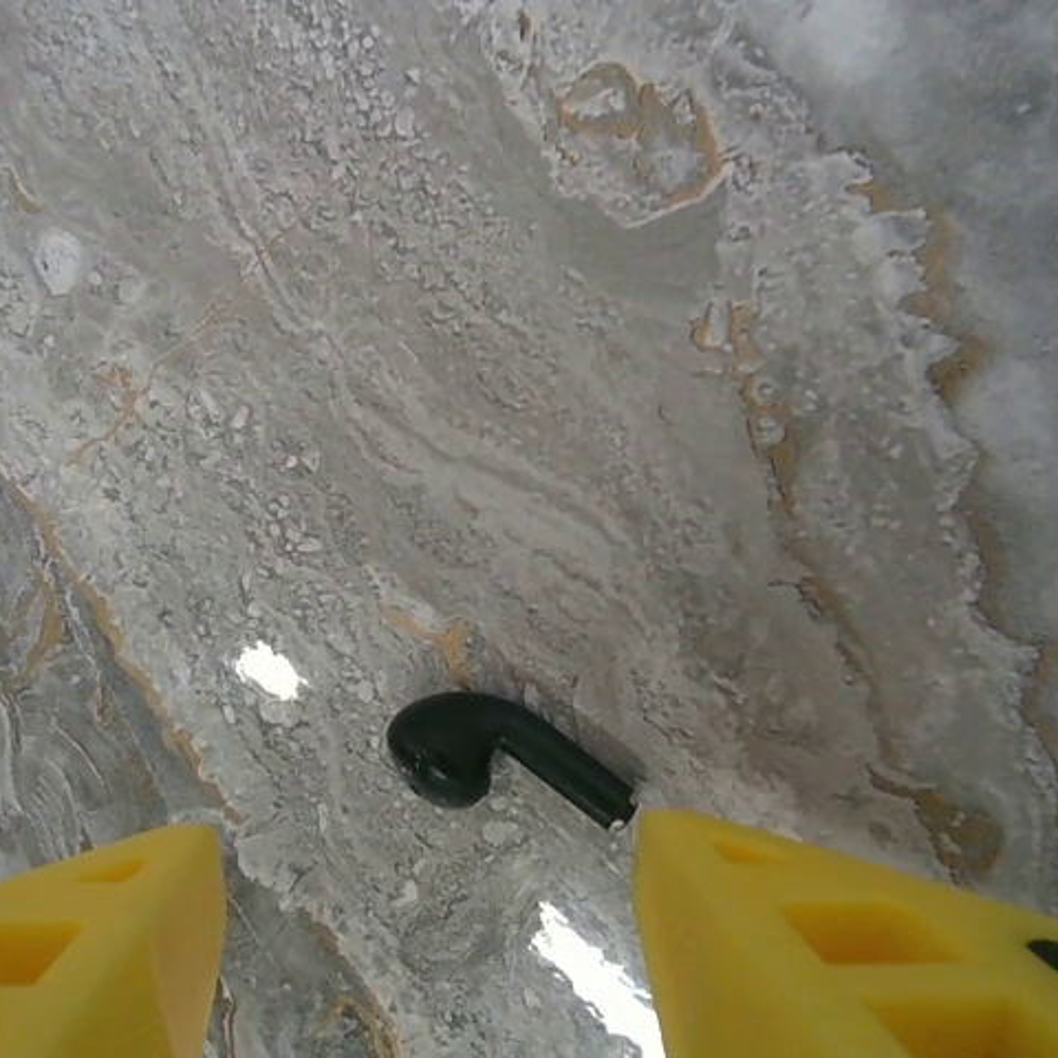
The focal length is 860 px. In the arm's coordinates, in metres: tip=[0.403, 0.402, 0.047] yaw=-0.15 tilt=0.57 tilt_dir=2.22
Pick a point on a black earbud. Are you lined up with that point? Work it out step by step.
Black earbud: pixel (446, 737)
Spot straight below the gripper: (496, 789)
Gap right in the image ≈ -0.005 m
Gap up in the image ≈ 0.007 m
Image right, in the arm's axes = (cos(yaw), sin(yaw)) = (cos(-0.15), sin(-0.15)) = (0.989, -0.149)
Image up, in the arm's axes = (-sin(yaw), cos(yaw)) = (0.149, 0.989)
Move = gap right · image right + gap up · image up = -0.005 · (0.989, -0.149) + 0.007 · (0.149, 0.989) = (-0.004, 0.008) m
Target = tip + move = (0.403, 0.402) + (-0.004, 0.008) = (0.399, 0.410) m
Distance to move = √((-0.004)² + 0.008²) = 0.009 m
Lined up (within 0.02 m)? 0.009 < 0.02, so yes
